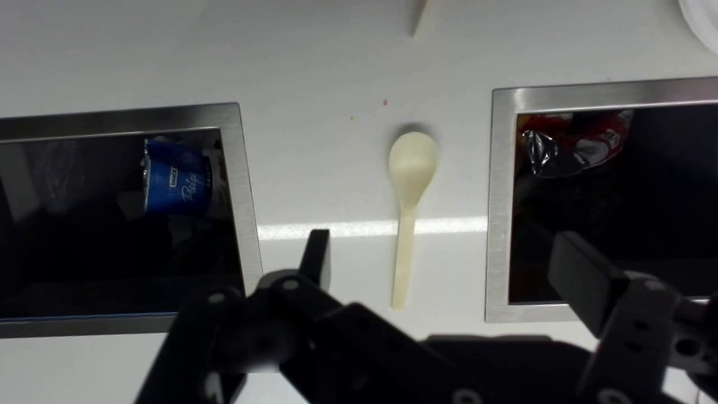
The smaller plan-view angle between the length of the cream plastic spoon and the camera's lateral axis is 89 degrees.
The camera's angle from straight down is 16 degrees.
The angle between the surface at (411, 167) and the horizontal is 9 degrees.
